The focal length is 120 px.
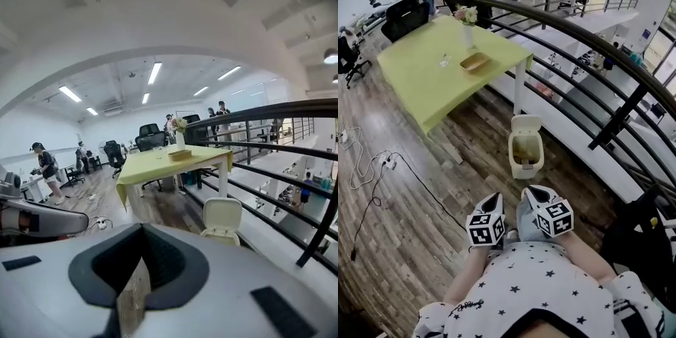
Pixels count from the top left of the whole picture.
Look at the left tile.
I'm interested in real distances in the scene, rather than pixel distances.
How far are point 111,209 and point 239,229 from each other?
1713 mm

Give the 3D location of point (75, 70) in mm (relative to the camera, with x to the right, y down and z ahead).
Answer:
(-1164, -1370, 921)

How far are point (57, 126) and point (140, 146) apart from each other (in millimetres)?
4516

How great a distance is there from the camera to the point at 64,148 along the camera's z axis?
11.703 ft

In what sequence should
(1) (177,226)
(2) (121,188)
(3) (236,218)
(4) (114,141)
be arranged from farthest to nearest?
1. (4) (114,141)
2. (1) (177,226)
3. (2) (121,188)
4. (3) (236,218)

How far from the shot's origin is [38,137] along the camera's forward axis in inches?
84.61

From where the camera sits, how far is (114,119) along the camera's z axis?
4929mm

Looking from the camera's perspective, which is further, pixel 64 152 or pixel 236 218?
pixel 64 152

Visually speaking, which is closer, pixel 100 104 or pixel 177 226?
pixel 177 226

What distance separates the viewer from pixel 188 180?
188.6 centimetres

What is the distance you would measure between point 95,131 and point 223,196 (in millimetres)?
5920

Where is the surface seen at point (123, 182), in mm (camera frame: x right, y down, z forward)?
(-261, 79, 628)

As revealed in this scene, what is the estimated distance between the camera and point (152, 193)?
2.011 meters

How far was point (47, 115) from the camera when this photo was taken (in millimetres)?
2544

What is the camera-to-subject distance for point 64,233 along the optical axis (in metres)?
0.081

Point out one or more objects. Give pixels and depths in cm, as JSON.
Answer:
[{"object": "bin", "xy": [222, 220], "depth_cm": 57.7}]

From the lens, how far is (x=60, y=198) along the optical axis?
2.009 meters

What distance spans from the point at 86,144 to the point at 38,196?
3.493 metres
